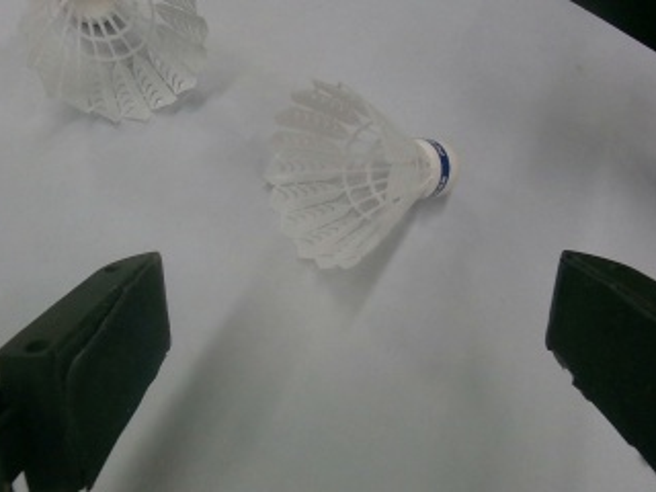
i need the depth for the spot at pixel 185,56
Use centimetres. 19
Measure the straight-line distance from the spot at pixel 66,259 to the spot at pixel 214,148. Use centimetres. 7
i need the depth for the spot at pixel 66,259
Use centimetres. 15
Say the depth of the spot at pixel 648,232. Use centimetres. 24
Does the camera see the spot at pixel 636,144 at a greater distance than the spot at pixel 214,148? Yes.
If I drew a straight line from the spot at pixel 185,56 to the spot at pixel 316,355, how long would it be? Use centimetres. 13
